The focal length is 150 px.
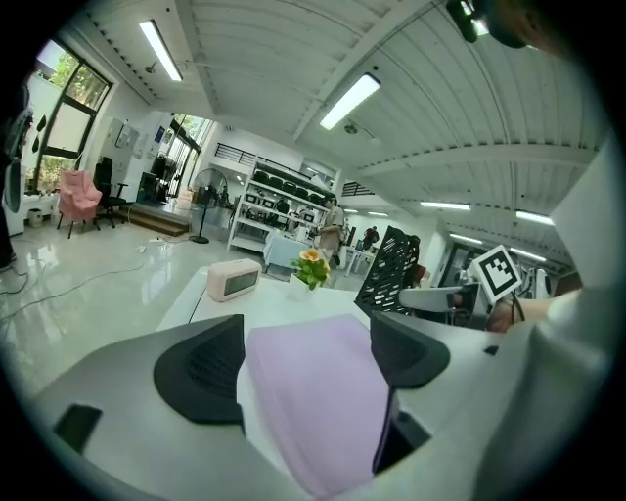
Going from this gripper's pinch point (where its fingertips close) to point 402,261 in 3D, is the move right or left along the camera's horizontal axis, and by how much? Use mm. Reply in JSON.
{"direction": "right", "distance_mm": 267}

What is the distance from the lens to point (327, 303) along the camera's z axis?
17.63 inches

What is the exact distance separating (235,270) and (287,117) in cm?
331.0

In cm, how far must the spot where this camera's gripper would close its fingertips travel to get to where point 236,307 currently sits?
25.9

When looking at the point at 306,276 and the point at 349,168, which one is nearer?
the point at 306,276

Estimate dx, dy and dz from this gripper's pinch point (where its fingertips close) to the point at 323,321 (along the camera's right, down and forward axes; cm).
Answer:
(1.9, 10.6, 17.4)

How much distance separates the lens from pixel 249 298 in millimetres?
337

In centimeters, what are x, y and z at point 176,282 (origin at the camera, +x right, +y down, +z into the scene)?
(-148.9, 42.0, 128.1)

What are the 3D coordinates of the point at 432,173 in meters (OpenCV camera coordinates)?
(2.521, -1.465, 2.341)

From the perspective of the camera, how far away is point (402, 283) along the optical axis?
1.284ft

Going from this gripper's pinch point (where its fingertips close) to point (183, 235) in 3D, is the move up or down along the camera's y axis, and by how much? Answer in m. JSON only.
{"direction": "up", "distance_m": 0.246}

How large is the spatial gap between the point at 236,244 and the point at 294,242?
1.264m

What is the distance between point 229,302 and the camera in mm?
293

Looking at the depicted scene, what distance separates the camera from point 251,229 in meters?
4.205

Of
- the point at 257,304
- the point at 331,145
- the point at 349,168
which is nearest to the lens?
the point at 257,304

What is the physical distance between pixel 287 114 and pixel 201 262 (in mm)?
3011

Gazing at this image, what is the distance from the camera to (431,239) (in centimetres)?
401.3

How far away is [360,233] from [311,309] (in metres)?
6.257

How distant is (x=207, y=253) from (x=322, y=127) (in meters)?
3.149

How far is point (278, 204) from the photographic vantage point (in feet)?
9.724

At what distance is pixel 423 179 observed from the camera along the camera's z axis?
2735mm

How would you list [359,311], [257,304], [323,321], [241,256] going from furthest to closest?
[241,256]
[359,311]
[257,304]
[323,321]

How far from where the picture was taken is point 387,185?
388.1 centimetres

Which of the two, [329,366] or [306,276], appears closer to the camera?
[329,366]

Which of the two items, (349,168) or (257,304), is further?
(349,168)

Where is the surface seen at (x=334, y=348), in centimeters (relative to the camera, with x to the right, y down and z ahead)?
(4.0, 17.8, 21.9)

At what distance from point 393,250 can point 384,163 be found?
3316 millimetres
